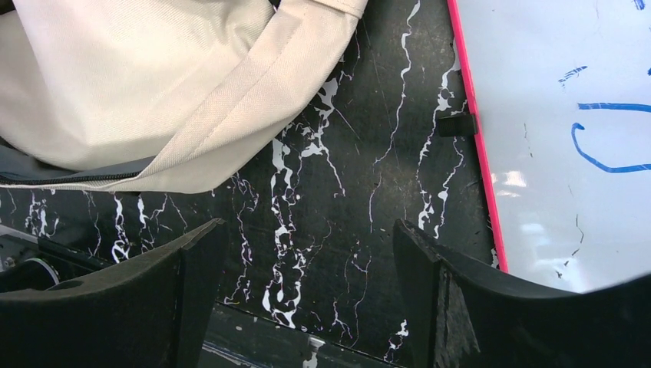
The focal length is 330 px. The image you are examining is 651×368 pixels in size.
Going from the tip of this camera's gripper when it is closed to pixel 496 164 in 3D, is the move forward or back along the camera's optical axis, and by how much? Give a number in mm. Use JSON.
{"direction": "forward", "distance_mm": 59}

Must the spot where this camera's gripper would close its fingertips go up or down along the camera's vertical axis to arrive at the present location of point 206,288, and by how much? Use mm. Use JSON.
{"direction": "down", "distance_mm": 19}

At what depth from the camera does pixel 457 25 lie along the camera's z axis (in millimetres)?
203

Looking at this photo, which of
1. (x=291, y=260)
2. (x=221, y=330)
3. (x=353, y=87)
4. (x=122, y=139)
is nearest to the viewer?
(x=122, y=139)

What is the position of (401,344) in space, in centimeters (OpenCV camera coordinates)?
(7.1, 14.7, 30.9)

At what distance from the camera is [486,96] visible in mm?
201

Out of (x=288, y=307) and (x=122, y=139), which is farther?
(x=288, y=307)

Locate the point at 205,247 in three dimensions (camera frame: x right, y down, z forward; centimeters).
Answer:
(-4.4, 2.2, 12.1)

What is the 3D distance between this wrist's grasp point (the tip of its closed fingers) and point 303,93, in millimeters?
97

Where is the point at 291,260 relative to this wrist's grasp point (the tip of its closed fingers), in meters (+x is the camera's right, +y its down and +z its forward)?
(-0.026, 0.053, 0.172)

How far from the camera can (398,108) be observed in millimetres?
252

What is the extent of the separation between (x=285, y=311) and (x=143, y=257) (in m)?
0.268

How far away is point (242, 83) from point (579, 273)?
21.9 cm

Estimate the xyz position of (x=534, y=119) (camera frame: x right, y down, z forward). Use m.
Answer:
(0.113, -0.037, 0.179)

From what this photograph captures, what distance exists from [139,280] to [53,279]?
47.9 cm

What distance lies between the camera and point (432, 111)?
245mm

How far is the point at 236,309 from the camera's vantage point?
366mm

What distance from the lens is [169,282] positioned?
9.2 cm

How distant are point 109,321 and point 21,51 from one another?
33.3 centimetres

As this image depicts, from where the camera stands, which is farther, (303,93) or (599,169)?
(303,93)

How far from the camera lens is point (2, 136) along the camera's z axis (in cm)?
23.9

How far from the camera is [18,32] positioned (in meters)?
0.284

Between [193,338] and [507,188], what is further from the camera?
[507,188]

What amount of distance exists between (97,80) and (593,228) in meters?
0.317

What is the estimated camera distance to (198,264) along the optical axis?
0.374ft

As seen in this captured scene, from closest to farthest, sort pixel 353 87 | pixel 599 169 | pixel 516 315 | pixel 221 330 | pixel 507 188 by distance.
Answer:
pixel 516 315, pixel 599 169, pixel 507 188, pixel 353 87, pixel 221 330

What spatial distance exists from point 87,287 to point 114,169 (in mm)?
157
